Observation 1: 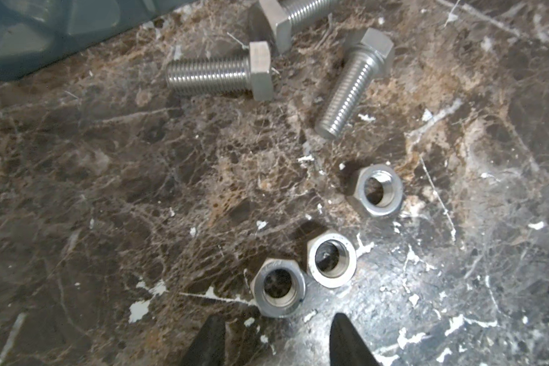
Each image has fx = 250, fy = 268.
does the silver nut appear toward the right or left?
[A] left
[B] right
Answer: B
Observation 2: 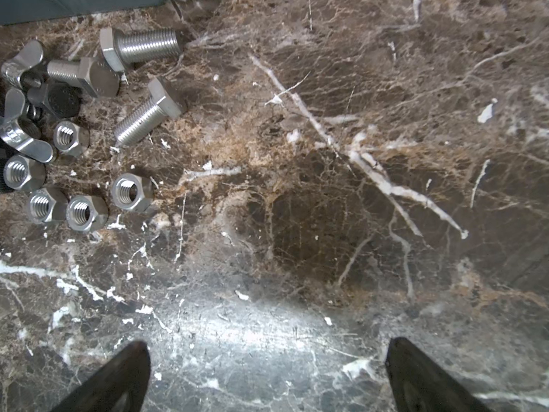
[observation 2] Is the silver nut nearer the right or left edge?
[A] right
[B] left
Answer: B
